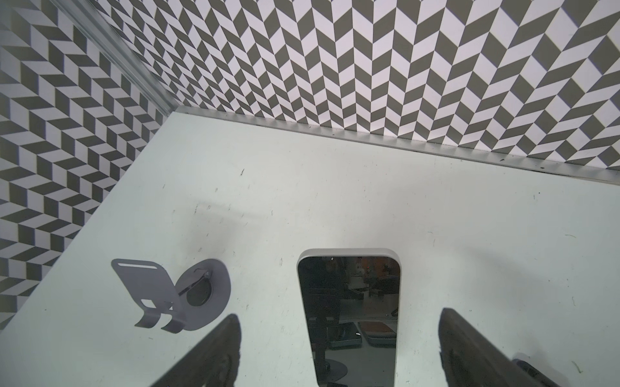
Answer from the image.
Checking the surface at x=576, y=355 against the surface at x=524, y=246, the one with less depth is the surface at x=576, y=355.
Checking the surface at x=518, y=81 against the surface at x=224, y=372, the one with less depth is the surface at x=224, y=372.
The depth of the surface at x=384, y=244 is 30.2 cm.
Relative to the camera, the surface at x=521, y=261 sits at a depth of 27.4 cm.
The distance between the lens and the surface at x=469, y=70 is 27.0 cm.
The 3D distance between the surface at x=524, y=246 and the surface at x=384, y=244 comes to 17.8 cm.
